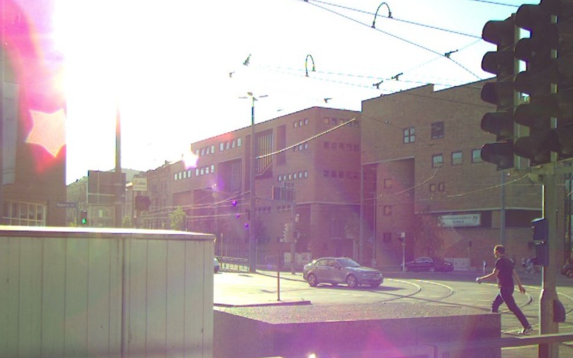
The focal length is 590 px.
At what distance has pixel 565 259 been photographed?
66.2 meters

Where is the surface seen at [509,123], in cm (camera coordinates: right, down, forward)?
(197, -45, 537)

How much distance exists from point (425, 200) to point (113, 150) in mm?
46193

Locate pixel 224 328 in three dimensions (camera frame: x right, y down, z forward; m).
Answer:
(-1.22, 2.83, 11.27)

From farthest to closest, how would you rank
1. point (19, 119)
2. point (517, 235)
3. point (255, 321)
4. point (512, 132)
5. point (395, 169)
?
point (395, 169)
point (517, 235)
point (19, 119)
point (255, 321)
point (512, 132)

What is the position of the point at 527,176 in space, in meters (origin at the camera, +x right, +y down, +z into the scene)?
(2.18, -0.02, 5.45)

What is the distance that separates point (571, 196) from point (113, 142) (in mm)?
53672

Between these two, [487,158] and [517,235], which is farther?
[517,235]

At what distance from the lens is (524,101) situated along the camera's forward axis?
5108 mm

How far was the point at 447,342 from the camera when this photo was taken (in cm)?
1006

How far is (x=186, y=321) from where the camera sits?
476 inches

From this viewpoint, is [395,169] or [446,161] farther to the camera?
[395,169]

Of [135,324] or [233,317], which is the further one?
[233,317]

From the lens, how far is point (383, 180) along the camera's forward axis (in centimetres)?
7992

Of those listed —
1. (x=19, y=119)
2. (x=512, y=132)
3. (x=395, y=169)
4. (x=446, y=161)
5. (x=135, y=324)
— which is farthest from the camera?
(x=395, y=169)

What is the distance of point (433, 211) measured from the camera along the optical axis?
64391 millimetres

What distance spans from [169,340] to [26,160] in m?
20.0

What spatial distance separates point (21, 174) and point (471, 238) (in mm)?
51367

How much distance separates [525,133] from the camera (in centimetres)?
501

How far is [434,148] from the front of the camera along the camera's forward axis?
230 feet

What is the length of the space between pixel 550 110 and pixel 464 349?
533 centimetres

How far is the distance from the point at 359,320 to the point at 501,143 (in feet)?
26.8

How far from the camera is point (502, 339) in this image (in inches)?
409
